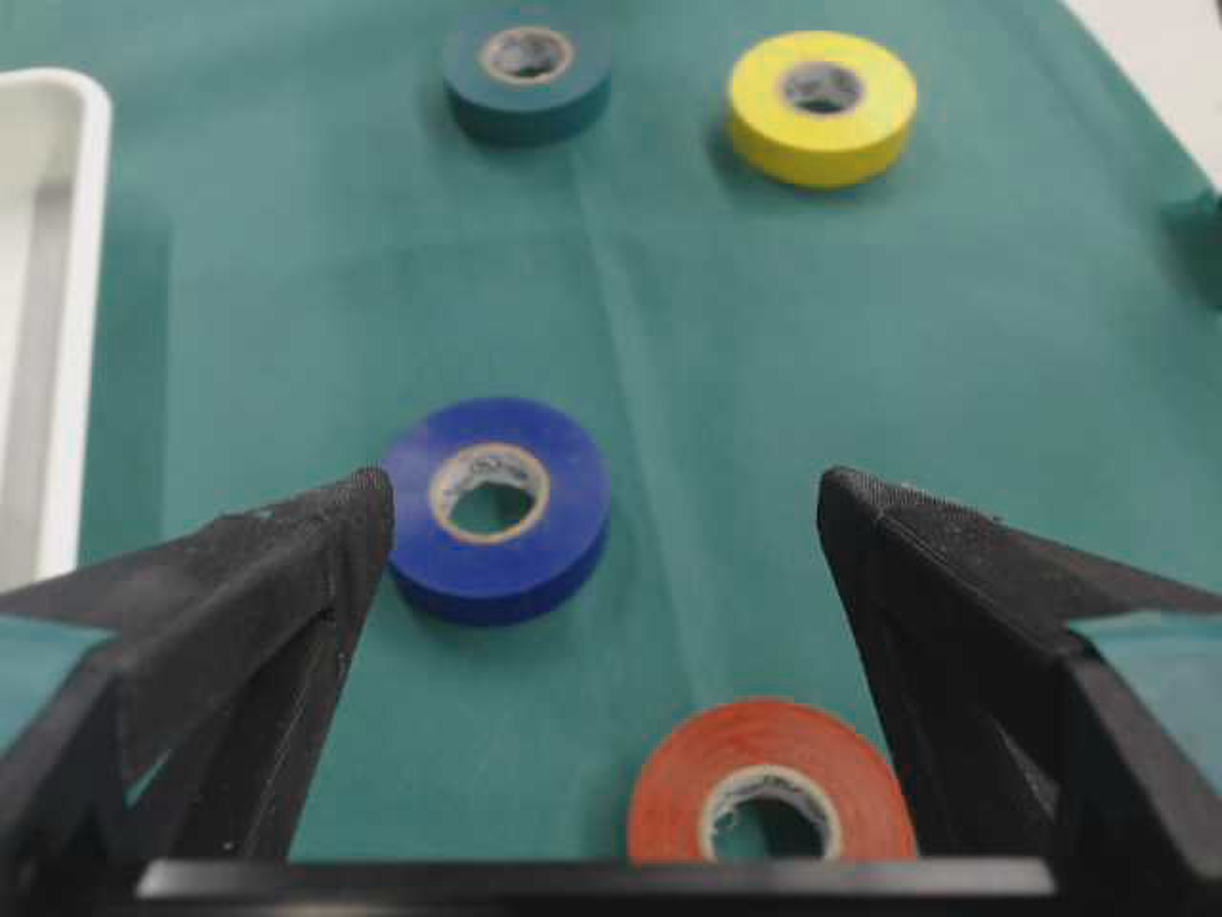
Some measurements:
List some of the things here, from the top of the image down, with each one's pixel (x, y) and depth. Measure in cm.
- blue tape roll: [526, 75], 51.4 cm
- yellow tape roll: [823, 109], 50.1 cm
- white plastic tray: [54, 123], 47.7 cm
- blue tape roll: [524, 572], 36.3 cm
- red tape roll: [718, 759], 32.9 cm

